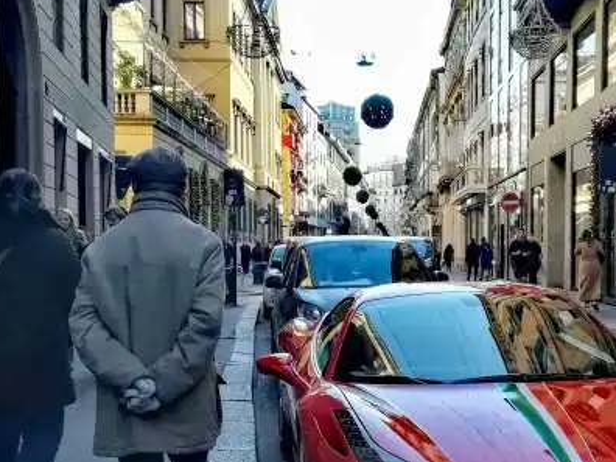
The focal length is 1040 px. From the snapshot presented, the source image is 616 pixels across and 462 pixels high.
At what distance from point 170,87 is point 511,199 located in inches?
451

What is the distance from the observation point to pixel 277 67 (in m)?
73.4

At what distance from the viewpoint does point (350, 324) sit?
5130mm

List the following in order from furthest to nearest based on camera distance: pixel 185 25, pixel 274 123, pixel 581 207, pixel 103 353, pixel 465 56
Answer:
1. pixel 274 123
2. pixel 465 56
3. pixel 185 25
4. pixel 581 207
5. pixel 103 353

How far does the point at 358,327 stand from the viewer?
5.06 m

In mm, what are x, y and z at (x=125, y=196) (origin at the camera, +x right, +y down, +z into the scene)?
(-5084, -935, 29678)

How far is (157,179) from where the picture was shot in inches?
154

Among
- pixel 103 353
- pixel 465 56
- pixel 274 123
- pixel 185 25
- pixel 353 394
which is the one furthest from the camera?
pixel 274 123

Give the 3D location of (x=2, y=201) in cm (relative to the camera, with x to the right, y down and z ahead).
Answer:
(-133, -12, 469)

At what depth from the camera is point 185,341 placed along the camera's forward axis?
368 centimetres

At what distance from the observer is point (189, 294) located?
374 cm

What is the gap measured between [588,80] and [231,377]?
64.4 feet

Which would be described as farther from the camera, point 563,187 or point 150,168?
point 563,187

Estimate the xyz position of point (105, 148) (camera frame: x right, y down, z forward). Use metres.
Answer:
(-4.70, -1.90, 24.82)

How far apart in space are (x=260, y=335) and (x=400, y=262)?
519cm

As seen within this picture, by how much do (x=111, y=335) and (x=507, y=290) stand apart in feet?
7.92

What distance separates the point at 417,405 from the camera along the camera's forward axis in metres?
4.15

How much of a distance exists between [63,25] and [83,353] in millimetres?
16335

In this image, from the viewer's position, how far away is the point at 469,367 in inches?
181

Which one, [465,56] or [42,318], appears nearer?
[42,318]

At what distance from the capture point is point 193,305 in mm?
3731

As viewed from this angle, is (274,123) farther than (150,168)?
Yes

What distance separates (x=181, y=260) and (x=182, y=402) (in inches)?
19.9
